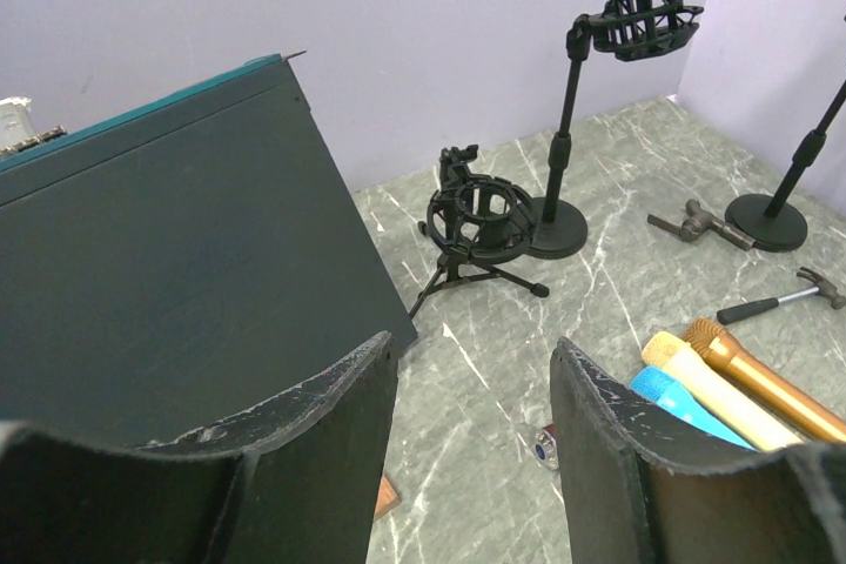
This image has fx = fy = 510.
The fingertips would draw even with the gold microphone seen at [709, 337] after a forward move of 8.4 in.
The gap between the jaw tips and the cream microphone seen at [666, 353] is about 16.3 in.
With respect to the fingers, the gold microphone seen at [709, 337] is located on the right.
